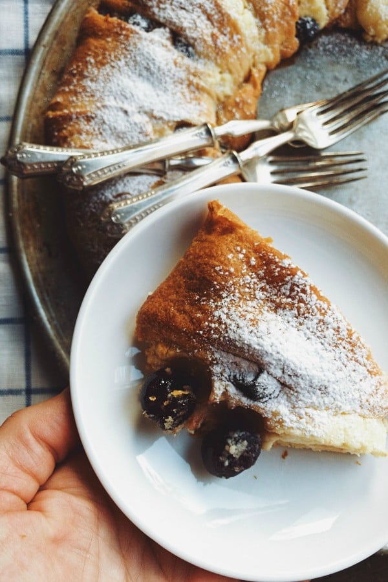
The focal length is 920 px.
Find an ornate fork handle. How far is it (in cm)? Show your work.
Position in the image: (149, 152)
Opposite edges: (58, 177), (268, 121)
Size in pixels = sqrt((268 - 58)**2 + (177 - 121)**2) = 217 px
True size ~ 9.3 cm
Depth = focal length * true size / size in pixels = 920 * 9.3 / 217 = 39.4 cm
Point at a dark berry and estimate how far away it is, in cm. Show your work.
Position in the image: (168, 398)
Opposite edges: (166, 367), (169, 430)
Size in pixels = sqrt((169 - 166)**2 + (430 - 367)**2) = 63 px
True size ~ 2.5 cm
Depth = focal length * true size / size in pixels = 920 * 2.5 / 63 = 36.5 cm
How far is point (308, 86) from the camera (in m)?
0.446
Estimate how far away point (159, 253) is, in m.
0.390
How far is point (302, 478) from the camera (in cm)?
38.7
